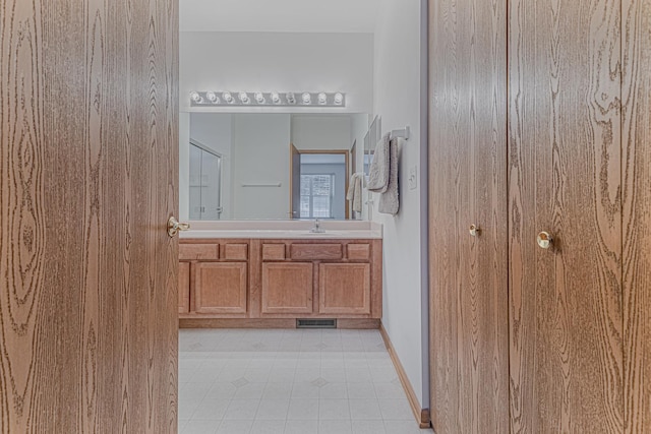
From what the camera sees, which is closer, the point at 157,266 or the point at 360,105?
the point at 157,266

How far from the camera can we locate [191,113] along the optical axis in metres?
3.49

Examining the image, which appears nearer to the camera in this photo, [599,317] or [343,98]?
[599,317]

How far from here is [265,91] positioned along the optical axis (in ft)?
11.4

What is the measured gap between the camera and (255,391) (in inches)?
77.2

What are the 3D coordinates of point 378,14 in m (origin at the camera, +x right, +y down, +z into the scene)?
(0.43, -1.64, 3.04)

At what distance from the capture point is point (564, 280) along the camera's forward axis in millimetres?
710

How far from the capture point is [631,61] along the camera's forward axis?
0.55 m

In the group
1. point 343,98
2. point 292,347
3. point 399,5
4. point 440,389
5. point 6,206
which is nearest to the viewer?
point 6,206

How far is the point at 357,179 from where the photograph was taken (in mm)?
3400

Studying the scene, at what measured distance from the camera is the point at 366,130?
346 cm

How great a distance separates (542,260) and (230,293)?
8.29ft

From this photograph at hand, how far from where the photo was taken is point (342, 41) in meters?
3.46

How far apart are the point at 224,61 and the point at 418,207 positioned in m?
2.61

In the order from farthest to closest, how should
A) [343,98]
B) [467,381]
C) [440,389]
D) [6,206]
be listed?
[343,98]
[440,389]
[467,381]
[6,206]

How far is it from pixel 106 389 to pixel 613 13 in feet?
3.95

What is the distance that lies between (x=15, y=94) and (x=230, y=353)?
7.30 feet

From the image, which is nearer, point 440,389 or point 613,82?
point 613,82

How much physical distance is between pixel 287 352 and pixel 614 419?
2.15 m

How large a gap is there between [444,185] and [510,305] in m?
0.61

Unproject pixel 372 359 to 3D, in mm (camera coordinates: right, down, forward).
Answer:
(301, 908, 2393)

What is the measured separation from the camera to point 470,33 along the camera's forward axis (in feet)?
3.80

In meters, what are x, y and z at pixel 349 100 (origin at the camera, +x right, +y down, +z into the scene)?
(0.22, -1.09, 3.50)
